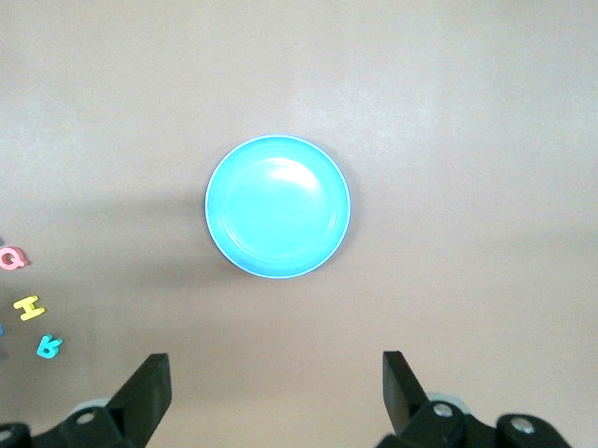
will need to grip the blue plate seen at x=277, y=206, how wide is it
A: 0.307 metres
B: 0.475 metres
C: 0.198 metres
C: 0.198 metres
